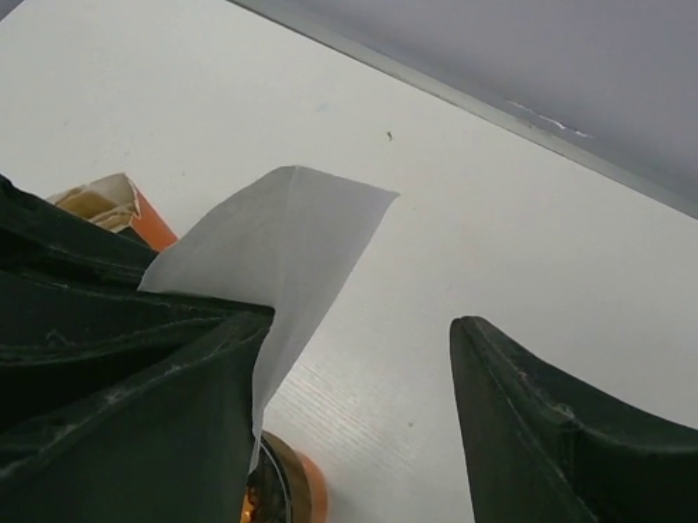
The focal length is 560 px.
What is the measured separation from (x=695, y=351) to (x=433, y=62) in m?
0.404

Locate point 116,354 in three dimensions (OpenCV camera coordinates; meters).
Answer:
(-0.046, 0.018, 0.110)

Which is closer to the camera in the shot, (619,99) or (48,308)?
(48,308)

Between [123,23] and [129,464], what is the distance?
760mm

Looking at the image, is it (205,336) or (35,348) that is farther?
(205,336)

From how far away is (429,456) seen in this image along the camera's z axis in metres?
0.472

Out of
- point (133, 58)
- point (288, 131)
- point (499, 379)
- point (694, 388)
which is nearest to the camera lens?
point (499, 379)

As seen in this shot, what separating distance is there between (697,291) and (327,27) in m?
0.502

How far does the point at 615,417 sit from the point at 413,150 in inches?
21.09

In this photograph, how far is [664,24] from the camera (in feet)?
1.414

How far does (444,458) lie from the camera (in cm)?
47.0

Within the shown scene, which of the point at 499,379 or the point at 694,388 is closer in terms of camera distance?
the point at 499,379

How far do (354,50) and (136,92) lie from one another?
263 mm

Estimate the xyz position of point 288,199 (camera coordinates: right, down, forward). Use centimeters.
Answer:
(-1.5, -1.5, 13.7)

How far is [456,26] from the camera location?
569 millimetres

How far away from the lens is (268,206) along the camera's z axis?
13.7 centimetres

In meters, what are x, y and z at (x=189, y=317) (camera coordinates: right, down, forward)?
(-0.037, 0.013, 0.132)

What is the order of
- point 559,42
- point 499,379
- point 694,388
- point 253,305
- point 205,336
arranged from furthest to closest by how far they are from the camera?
1. point 559,42
2. point 694,388
3. point 253,305
4. point 205,336
5. point 499,379

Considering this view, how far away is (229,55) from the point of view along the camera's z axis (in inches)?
26.17

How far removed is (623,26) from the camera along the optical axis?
0.454m

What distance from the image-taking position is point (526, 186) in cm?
56.2

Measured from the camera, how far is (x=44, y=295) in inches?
4.17
